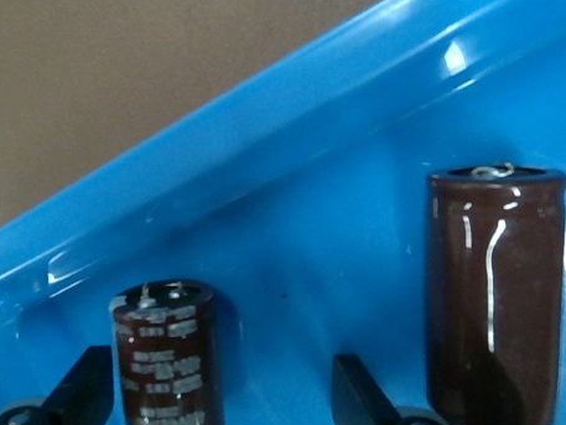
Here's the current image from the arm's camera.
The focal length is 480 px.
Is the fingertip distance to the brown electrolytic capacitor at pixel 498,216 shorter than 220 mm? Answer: yes
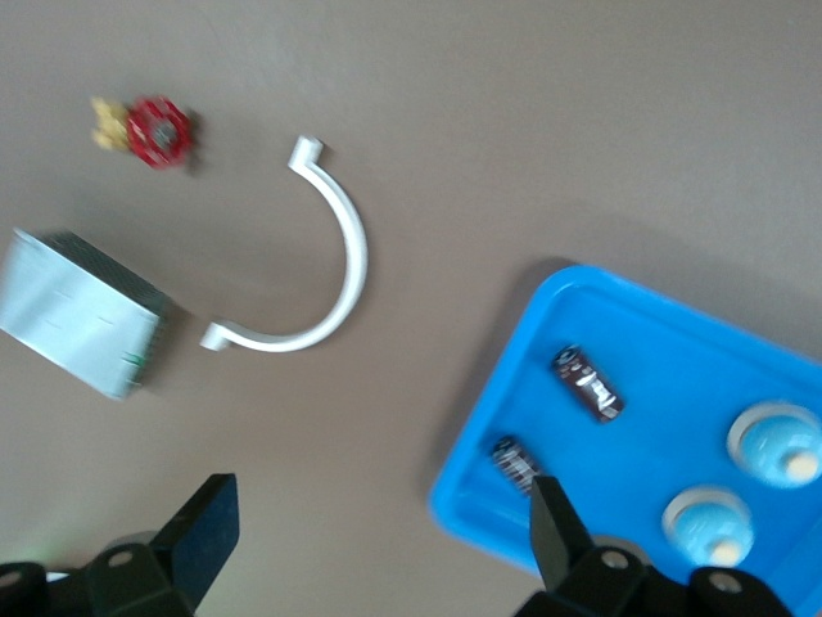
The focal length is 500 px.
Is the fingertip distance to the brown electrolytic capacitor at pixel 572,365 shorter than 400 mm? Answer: yes
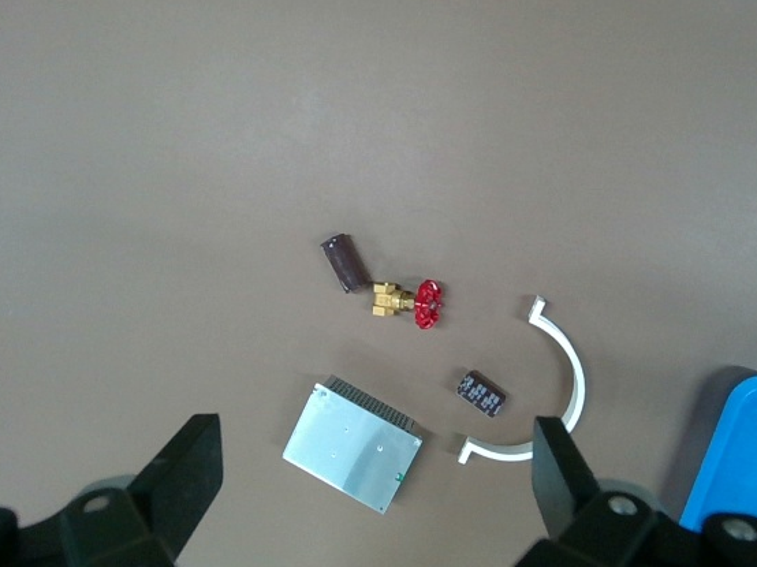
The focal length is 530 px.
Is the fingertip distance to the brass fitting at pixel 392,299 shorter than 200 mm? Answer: no
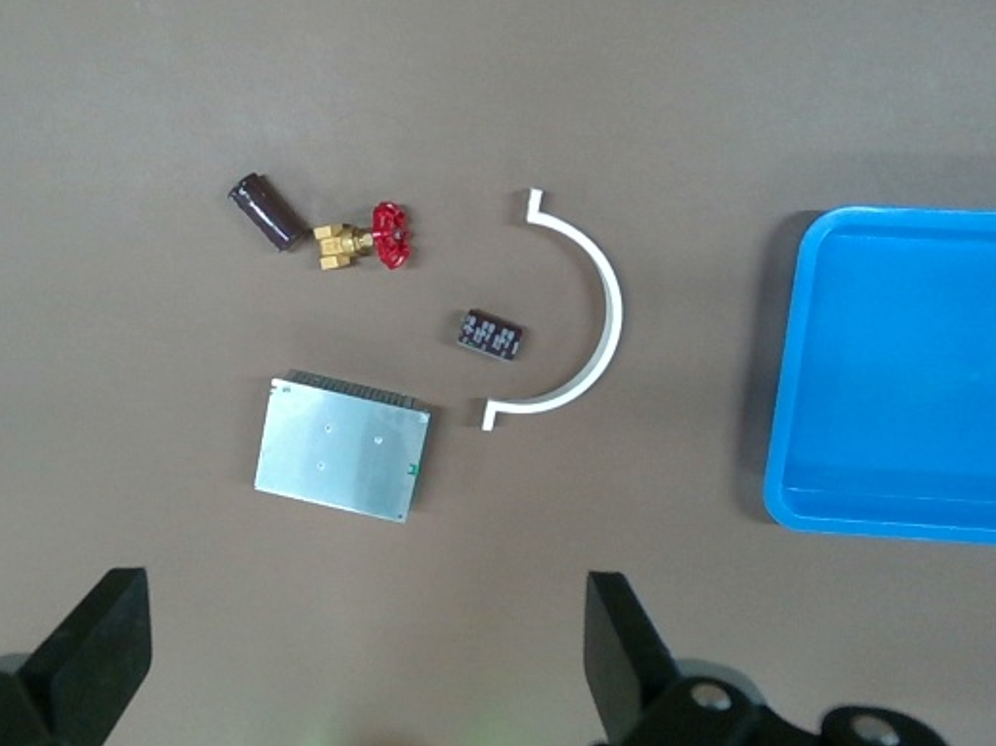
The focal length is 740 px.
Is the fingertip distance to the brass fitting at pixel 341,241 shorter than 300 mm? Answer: no
